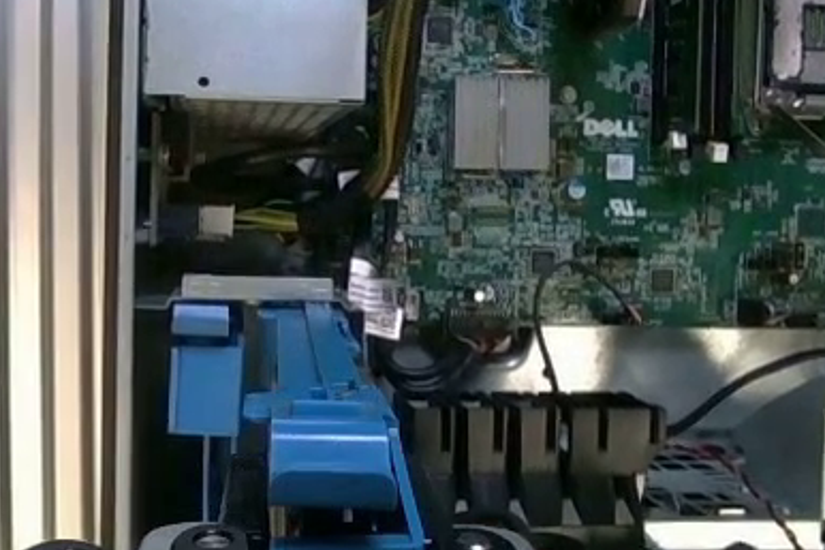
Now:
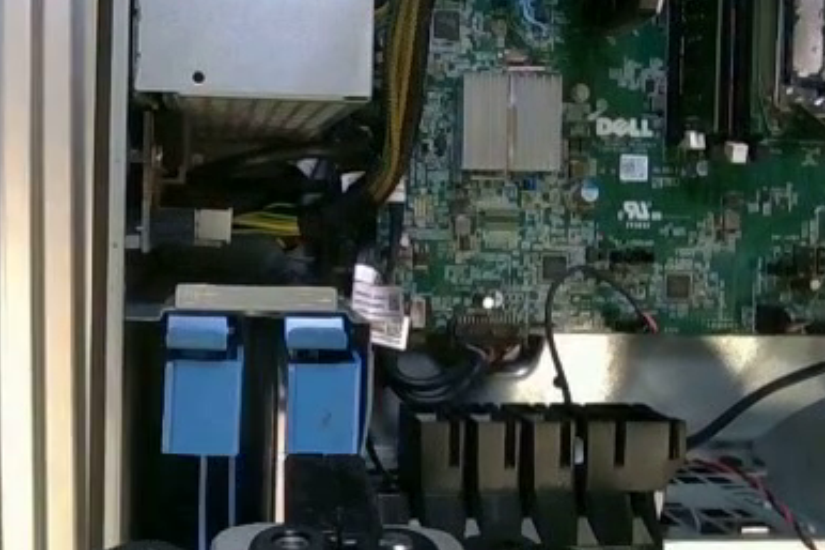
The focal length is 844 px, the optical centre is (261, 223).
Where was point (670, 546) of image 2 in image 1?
[650, 527]
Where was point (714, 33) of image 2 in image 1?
[696, 37]
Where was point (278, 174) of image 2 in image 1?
[278, 172]
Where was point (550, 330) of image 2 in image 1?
[538, 322]
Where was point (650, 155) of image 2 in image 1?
[635, 154]
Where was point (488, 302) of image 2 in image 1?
[479, 296]
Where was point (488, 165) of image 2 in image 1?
[479, 164]
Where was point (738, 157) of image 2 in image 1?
[719, 156]
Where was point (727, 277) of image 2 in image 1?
[710, 271]
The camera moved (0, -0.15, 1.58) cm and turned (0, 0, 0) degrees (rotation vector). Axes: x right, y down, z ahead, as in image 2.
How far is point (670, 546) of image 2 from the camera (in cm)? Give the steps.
Same point in image 1: (650, 527)
Lens distortion: small
Corrected for the turn = (650, 527) rotated by (0, 0, 0) degrees = (650, 527)
Disparity in x = 650 - 670 = -20 px
Pixels from centre = 650 - 261 = 389 px
Depth = (focal length * move right - pixels from centre * move ahead) / disparity = (844 * 0 - 389 * 1.58) / (-20) = (0 - 614.62) / (-20) = -614.62 / (-20) = 30.7 cm
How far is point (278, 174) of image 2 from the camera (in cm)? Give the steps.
Same point in image 1: (278, 172)
Lens distortion: small
Corrected for the turn = (278, 172) rotated by (0, 0, 0) degrees = (278, 172)
Disparity in y = 172 - 174 = -2 px, too small to triangulate
Depth ≈ 32.3 cm
